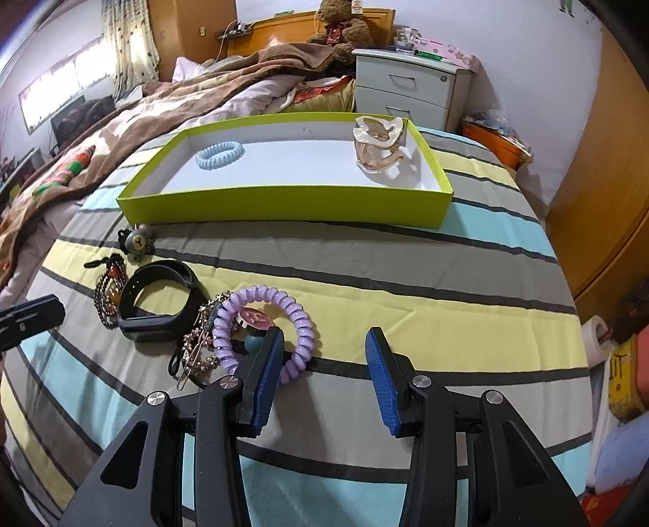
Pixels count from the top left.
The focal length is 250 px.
Estimate the distance from the camera to the grey nightstand seen at (410, 87). Tell me briefly. Estimated at 67.2 centimeters.
Which object has the greater depth, the gold rhinestone clip seen at (197, 349) or the lime-green tray seen at (284, 203)? Tell me briefly. the lime-green tray
What is the distance between the camera and the point at (428, 238)? Tell me briefly. Looks like 16.6 centimeters.
So how far away from us is the point at (211, 267) in this picture? Answer in a sentence. It's 15.5 centimeters away.
Does the point at (283, 168) lie farther from the camera than the black wristband seen at (160, 300)? Reply YES or NO. YES.
